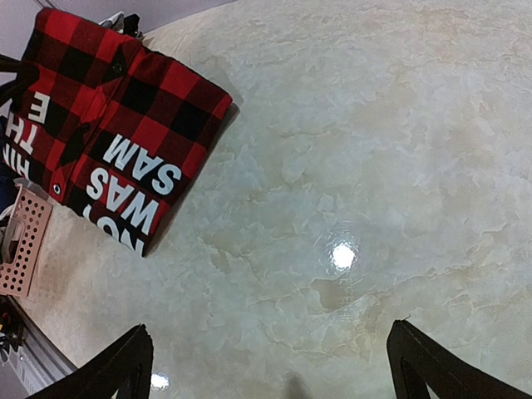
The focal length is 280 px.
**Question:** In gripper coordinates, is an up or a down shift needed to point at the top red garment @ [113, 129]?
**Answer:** Up.

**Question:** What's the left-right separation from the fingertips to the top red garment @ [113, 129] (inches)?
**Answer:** Left by 7.2 in.

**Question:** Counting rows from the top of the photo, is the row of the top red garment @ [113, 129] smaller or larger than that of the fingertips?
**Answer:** Smaller.

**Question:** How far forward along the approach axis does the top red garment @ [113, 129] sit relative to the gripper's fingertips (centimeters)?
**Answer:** Around 24.2 cm.

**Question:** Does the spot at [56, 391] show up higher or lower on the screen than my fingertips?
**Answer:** Lower.

